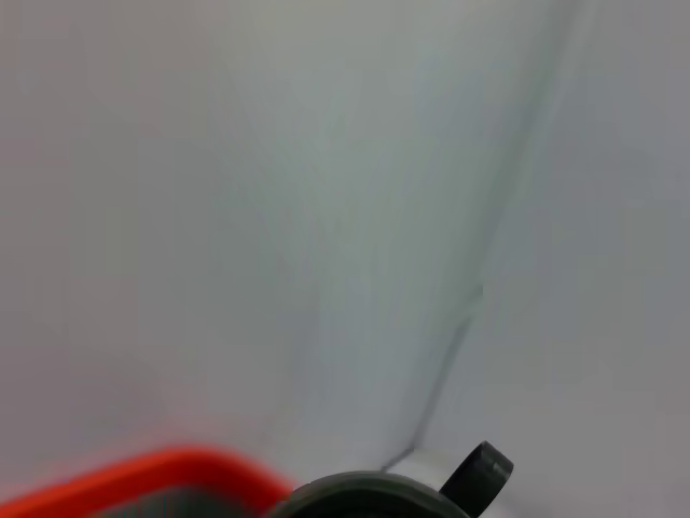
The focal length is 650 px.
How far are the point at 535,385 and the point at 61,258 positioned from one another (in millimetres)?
637

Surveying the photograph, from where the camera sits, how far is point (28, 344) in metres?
0.271

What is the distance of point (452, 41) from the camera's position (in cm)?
47.1

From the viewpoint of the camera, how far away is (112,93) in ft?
0.831

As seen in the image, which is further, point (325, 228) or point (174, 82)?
point (325, 228)

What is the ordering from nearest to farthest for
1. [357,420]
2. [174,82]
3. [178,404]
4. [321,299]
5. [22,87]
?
[22,87] → [174,82] → [178,404] → [321,299] → [357,420]

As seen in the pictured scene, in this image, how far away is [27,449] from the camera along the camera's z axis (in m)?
0.296

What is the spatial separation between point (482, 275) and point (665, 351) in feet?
0.693

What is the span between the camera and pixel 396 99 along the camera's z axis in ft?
1.435

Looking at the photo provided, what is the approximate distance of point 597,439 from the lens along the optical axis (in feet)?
2.488

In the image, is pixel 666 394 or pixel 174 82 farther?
pixel 666 394

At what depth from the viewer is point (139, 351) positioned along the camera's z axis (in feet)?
1.079

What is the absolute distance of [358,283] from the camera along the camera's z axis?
509mm

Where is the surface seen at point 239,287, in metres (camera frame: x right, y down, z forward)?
(-0.057, 0.014, 0.377)

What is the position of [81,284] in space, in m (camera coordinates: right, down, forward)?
(-0.109, 0.009, 0.280)

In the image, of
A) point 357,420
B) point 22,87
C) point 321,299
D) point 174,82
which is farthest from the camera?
point 357,420

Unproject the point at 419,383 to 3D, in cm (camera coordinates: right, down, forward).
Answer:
(9.5, 14.0, 76.6)

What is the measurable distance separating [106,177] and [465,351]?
61.8cm

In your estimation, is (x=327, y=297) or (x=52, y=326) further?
(x=327, y=297)

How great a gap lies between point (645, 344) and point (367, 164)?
0.454 metres

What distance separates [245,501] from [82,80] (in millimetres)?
258

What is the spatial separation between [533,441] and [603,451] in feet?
0.254

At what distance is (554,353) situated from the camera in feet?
2.522
